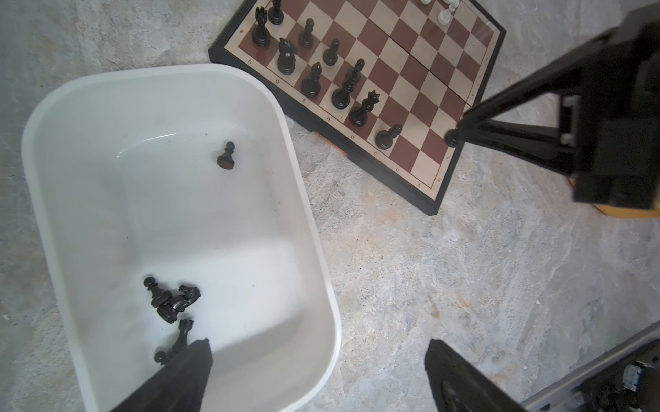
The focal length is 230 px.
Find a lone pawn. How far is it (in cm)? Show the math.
Location: (225, 159)
Edges: (225, 143), (225, 169)
Size in the image = 169 - 143 = 26 px
Actual size ≈ 2.5 cm
Distance = focal length * actual size / size in the image = 230 * 2.5 / 26 = 22.1 cm
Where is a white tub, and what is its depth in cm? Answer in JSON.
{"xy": [310, 220], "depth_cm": 17.9}
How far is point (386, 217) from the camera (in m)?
0.272
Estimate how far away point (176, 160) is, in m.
0.217
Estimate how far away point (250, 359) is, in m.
0.218
